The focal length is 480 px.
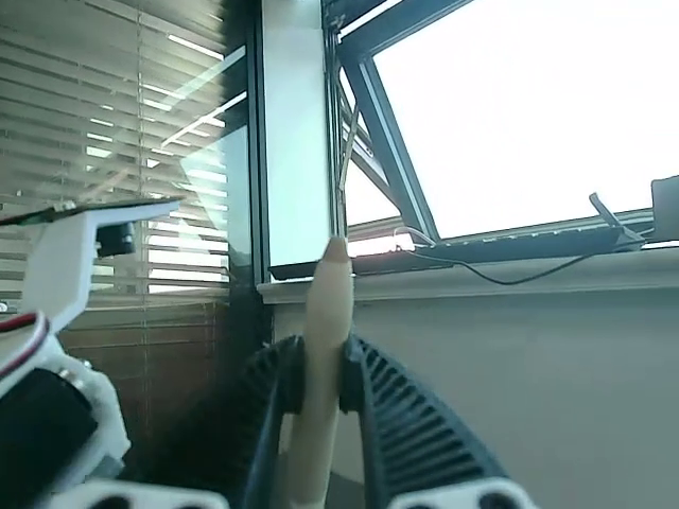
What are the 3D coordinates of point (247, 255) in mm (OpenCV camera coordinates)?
(-150, 0, 688)

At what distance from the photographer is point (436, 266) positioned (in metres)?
0.456

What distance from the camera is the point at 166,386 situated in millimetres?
615

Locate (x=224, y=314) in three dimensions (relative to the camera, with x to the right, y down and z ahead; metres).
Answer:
(-0.181, 0.085, 0.679)

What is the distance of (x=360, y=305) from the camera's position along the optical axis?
1.855ft

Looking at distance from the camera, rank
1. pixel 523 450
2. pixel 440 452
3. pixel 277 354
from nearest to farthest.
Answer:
1. pixel 440 452
2. pixel 277 354
3. pixel 523 450

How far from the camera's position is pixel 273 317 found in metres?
0.675

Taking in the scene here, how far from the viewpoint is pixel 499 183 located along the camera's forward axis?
0.763 metres

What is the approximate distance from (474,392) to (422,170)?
1.560 feet

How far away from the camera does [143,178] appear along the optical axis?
63.0cm

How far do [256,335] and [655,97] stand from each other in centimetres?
61.5

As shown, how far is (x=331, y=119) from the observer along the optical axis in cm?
82.4

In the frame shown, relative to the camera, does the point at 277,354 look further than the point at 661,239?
No

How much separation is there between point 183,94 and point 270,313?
13.19 inches

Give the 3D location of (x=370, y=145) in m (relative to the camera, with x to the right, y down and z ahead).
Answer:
(0.036, -0.210, 0.917)

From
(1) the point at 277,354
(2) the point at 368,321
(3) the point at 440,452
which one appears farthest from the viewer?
(2) the point at 368,321

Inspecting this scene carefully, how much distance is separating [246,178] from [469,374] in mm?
420

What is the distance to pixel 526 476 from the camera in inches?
17.55

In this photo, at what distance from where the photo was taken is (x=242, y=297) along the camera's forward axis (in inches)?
27.10

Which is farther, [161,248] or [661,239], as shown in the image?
[161,248]

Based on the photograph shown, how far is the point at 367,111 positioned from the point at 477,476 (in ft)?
2.754

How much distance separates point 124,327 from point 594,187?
65.1 centimetres
